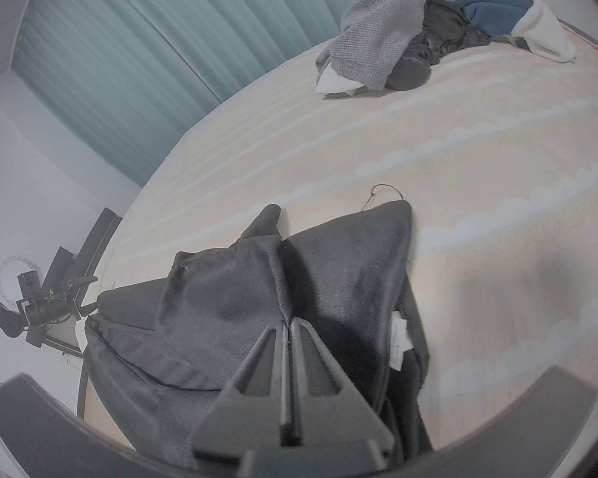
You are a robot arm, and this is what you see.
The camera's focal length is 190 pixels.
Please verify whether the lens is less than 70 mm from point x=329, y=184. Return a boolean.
false
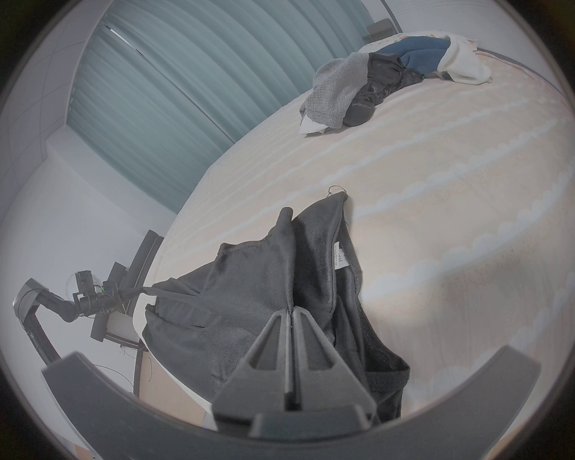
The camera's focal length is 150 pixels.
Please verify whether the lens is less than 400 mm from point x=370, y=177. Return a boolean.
true
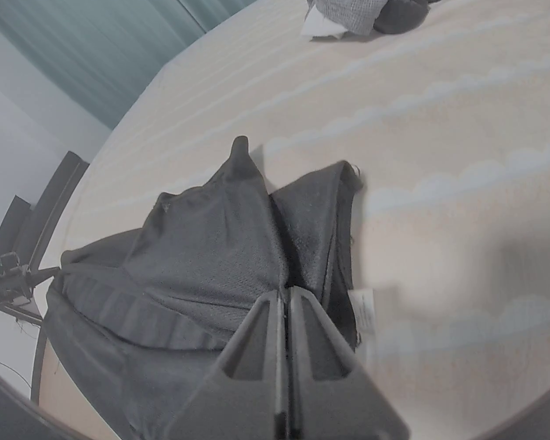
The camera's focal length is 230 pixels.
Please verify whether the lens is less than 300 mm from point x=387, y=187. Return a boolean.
true
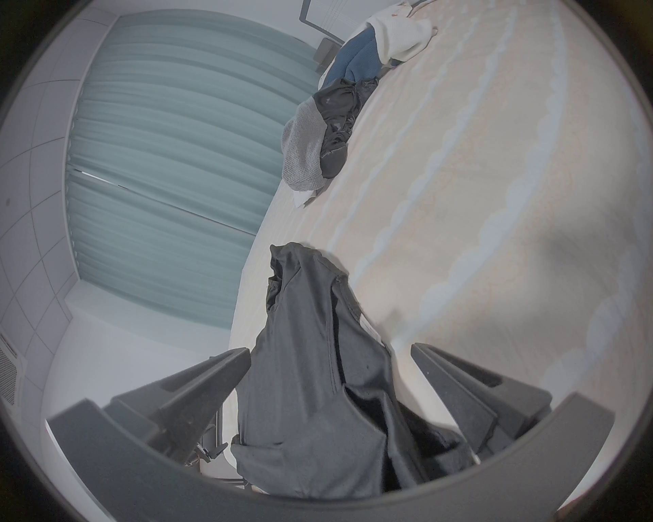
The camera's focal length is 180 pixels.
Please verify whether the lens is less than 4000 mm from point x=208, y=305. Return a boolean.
true
